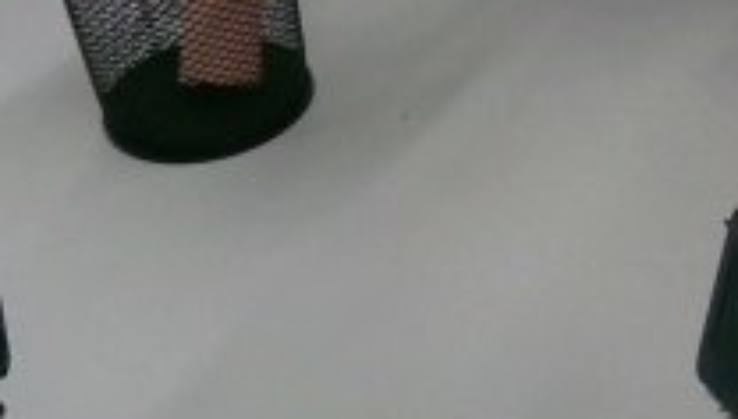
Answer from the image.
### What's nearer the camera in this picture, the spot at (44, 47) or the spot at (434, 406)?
That's the spot at (434, 406).

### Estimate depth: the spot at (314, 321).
That's 209 mm.

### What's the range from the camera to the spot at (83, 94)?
321 mm from the camera.

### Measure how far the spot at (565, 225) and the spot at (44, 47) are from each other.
It's about 260 mm.

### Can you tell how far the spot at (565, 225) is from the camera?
About 233 mm from the camera.

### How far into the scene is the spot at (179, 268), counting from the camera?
It's roughly 230 mm from the lens.

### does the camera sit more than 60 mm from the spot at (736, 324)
yes

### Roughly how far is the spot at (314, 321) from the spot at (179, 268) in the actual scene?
Somewhere around 49 mm.

